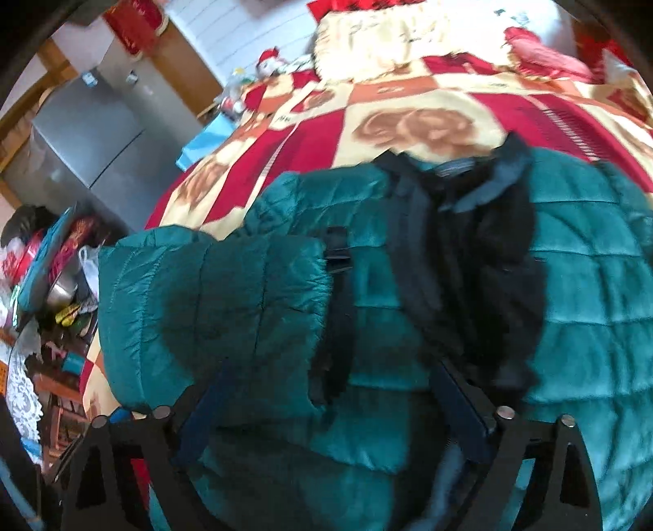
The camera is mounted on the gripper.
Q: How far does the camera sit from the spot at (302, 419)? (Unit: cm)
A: roughly 13.5cm
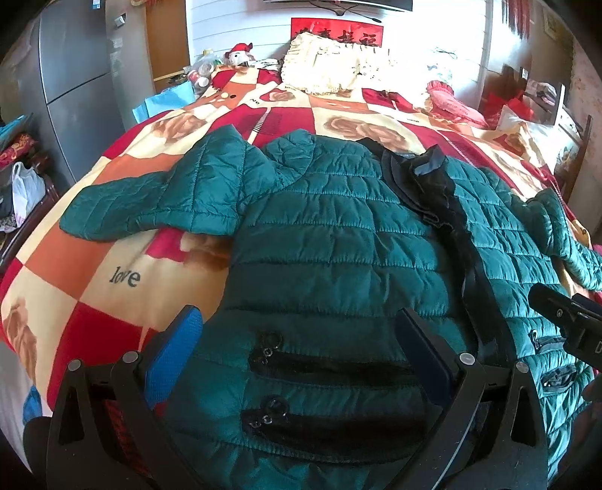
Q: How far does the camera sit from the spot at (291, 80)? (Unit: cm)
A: roughly 82.8cm
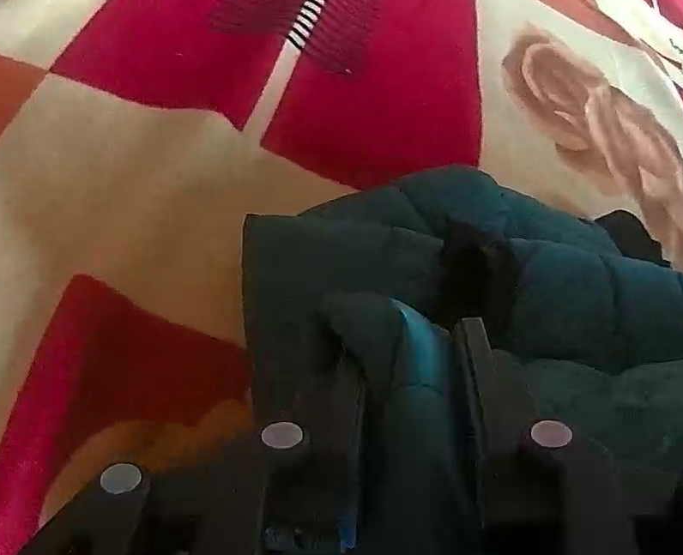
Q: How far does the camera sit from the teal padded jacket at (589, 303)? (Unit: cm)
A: roughly 18.7cm
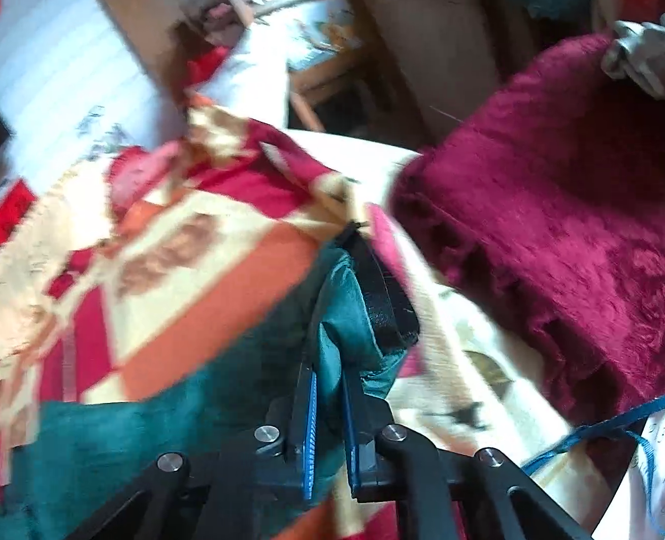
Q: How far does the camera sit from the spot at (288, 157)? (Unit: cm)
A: roughly 43.1cm
